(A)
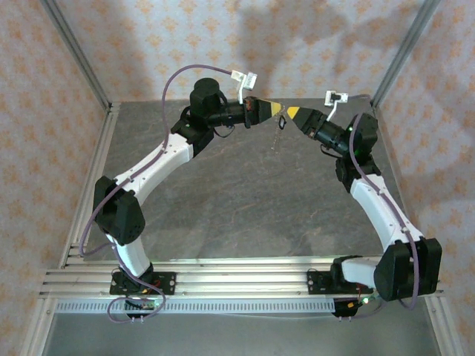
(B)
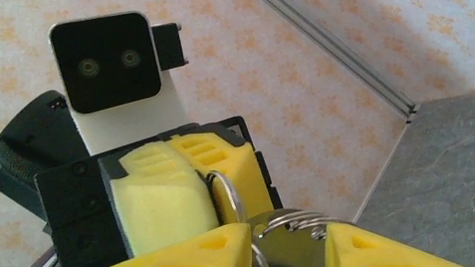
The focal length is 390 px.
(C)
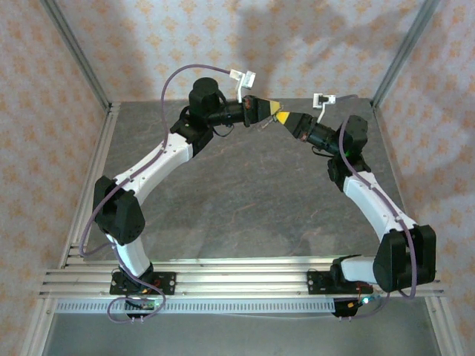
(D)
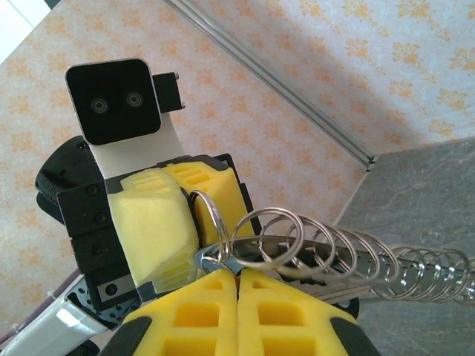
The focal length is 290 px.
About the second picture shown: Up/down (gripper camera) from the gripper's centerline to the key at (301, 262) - down
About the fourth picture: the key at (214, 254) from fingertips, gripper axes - left by 9 mm, up by 10 mm, forward by 2 mm
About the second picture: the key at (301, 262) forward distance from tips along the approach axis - 9 mm
